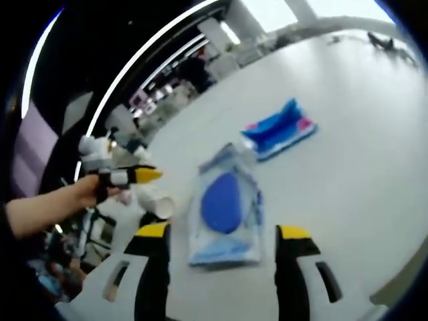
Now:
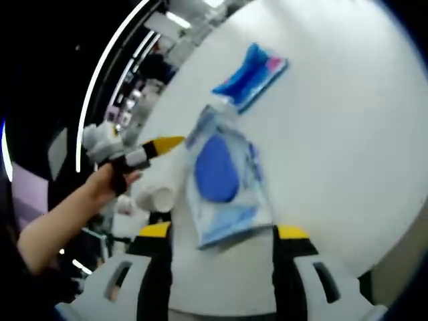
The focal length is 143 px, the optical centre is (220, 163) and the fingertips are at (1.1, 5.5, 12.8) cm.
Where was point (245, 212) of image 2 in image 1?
[239, 247]
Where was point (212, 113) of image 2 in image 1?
[232, 152]
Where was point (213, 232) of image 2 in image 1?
[206, 255]
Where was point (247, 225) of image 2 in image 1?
[239, 258]
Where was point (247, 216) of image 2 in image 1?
[240, 250]
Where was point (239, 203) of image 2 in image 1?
[236, 238]
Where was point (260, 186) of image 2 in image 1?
[258, 229]
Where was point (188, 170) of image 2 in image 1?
[196, 194]
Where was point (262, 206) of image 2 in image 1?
[255, 246]
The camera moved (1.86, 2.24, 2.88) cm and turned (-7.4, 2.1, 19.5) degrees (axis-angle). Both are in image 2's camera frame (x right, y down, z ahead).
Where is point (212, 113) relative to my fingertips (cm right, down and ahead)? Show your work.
Match in image 1: (232, 152)
Lens distortion: too large to triangulate
Depth ≈ 23.4 cm
Right of the camera ≈ -1.4 cm
Down from the camera ≈ -8.6 cm
Offset = (right, down, depth) - fingertips = (-1.4, -8.6, 23.4) - (1.1, 5.5, 12.8) = (-2.5, -14.1, 10.6) cm
Between the fingers? no
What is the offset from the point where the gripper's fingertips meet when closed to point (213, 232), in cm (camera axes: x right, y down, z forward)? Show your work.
Match in image 1: (206, 255)
Lens distortion: too large to triangulate
Depth ≈ 16.2 cm
Right of the camera ≈ -0.9 cm
Down from the camera ≈ 8.6 cm
Offset = (right, down, depth) - fingertips = (-0.9, 8.6, 16.2) - (1.1, 5.5, 12.8) = (-2.0, 3.1, 3.4) cm
Between the fingers? no
